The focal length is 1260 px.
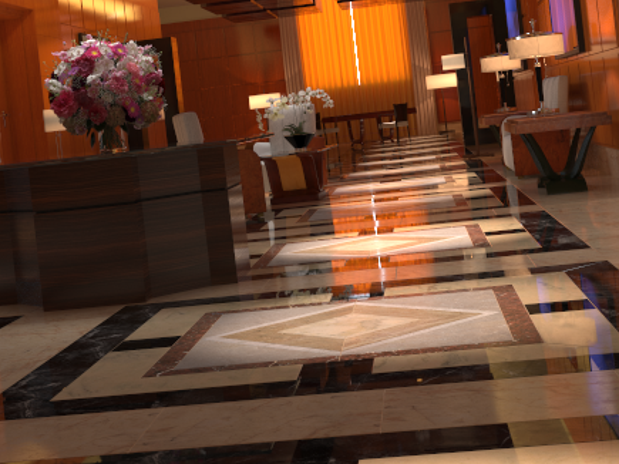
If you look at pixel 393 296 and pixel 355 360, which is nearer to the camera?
pixel 355 360

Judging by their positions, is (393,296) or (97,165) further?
(97,165)

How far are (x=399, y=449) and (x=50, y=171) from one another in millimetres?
3509

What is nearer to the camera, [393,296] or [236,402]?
[236,402]

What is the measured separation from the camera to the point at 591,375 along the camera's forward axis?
144 inches

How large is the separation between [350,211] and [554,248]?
3960mm

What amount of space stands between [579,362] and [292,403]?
0.87m

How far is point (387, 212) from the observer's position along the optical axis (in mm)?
9910

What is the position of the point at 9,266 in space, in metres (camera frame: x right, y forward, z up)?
(-1.58, 6.65, -0.18)

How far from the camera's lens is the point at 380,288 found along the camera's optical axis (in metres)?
5.83

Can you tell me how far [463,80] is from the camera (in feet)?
71.6

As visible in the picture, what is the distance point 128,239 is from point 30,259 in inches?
25.4

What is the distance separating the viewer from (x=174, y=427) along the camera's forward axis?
3553mm

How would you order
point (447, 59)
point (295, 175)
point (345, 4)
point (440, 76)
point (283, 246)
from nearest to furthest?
point (283, 246) < point (295, 175) < point (447, 59) < point (345, 4) < point (440, 76)

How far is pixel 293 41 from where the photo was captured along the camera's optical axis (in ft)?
109

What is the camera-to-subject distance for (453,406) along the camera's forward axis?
347cm

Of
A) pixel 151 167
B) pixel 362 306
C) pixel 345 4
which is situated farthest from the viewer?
pixel 345 4

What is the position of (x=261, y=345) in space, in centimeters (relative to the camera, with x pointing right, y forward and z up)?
(-18, 469, -41)

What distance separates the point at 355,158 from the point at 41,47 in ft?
20.8

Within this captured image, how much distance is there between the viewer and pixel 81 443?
3483 millimetres

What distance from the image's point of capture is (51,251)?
621 centimetres

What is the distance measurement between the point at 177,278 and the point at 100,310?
51cm

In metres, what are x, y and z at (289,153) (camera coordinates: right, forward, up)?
(-0.19, 11.91, 0.75)
